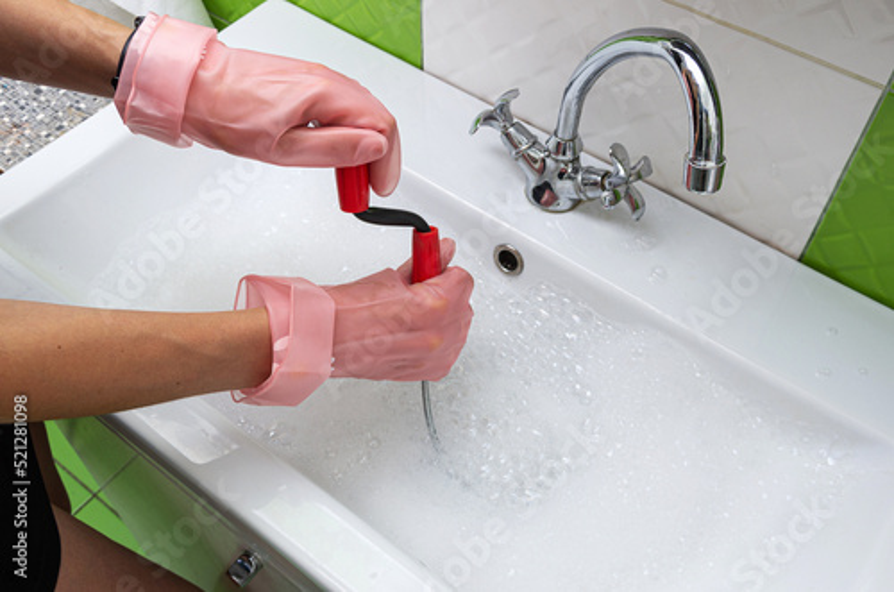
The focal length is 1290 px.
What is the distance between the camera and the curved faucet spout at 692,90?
907 mm from the camera.
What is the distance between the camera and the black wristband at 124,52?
957 mm from the camera.
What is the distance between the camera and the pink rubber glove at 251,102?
963 mm from the camera.
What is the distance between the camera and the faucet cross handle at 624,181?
1062 mm from the camera.
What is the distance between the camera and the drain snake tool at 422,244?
1006 mm from the camera.
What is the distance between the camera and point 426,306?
999 mm from the camera.
